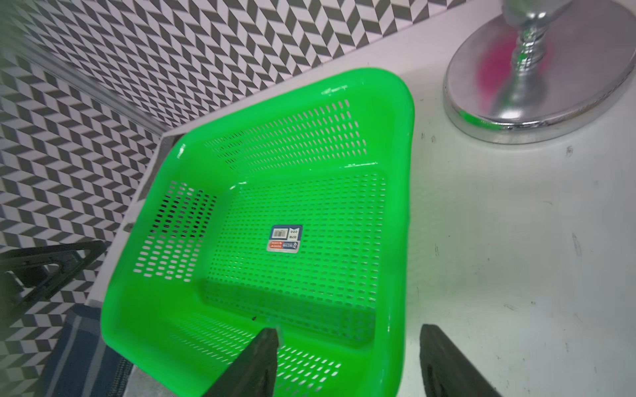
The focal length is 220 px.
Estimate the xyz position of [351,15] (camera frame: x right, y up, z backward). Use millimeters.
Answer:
(43, 283, -358)

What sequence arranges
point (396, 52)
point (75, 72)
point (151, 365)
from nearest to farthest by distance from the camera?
point (151, 365), point (396, 52), point (75, 72)

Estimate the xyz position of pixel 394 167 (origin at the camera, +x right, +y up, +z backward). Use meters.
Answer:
(0.048, 0.023, -0.153)

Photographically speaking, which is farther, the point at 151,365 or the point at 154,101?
the point at 154,101

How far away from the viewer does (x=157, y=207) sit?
12.97 inches

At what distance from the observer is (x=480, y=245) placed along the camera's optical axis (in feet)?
0.661

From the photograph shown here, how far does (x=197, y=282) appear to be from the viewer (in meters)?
0.355

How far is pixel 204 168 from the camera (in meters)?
0.363

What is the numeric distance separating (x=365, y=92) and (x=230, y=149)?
21.8 cm

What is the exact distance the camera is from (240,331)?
0.259 metres

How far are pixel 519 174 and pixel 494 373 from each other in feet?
0.521

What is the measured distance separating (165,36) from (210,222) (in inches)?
14.54

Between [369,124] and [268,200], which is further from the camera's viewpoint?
[268,200]

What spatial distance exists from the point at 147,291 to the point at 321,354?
0.259 meters

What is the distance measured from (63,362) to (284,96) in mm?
666

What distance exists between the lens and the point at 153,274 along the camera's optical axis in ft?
1.046

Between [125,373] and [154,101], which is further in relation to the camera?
[154,101]

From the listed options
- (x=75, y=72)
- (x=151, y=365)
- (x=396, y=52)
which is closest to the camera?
(x=151, y=365)

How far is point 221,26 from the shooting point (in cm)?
40.9

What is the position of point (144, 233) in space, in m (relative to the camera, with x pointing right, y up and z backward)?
(-0.256, -0.040, -0.316)

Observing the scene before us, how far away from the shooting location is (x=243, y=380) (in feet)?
0.213

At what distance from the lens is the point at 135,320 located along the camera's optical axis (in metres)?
0.277

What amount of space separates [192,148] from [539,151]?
0.422 m
